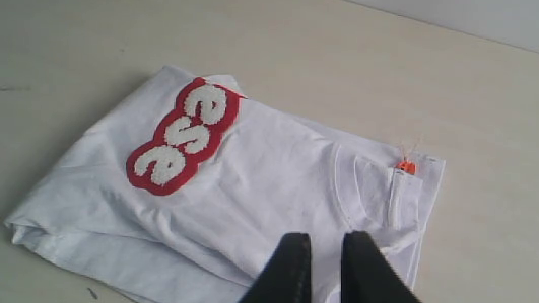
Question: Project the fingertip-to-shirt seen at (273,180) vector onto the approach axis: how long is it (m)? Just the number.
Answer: 0.304

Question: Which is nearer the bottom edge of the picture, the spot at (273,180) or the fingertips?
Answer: the fingertips

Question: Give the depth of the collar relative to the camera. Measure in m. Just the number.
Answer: 0.440

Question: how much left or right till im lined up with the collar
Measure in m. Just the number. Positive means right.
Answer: 0.045

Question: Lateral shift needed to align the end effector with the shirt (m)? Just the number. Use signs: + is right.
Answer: -0.042

